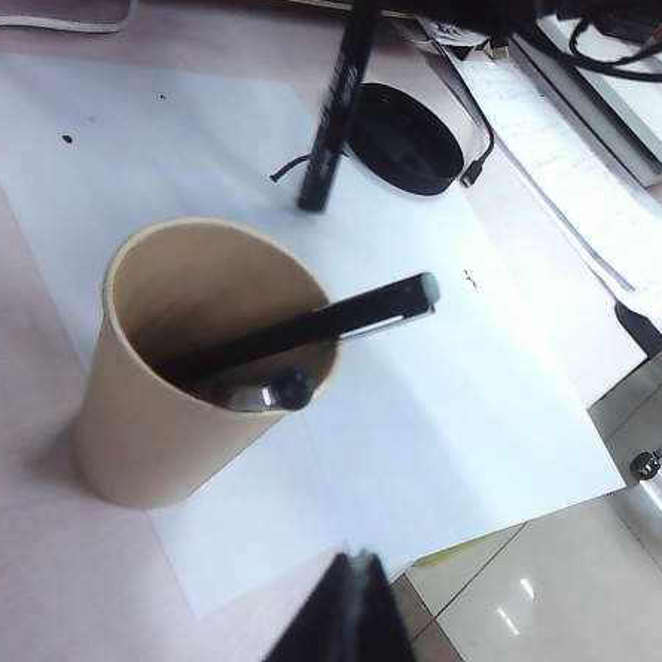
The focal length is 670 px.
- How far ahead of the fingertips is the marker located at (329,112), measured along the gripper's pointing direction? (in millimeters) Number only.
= 304
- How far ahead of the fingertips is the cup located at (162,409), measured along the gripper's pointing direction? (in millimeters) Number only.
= 88
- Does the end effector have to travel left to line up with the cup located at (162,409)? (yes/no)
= Yes.
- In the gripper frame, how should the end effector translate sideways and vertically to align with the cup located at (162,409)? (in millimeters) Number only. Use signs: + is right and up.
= [-66, -39]
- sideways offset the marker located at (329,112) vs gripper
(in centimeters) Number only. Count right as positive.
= -4.6
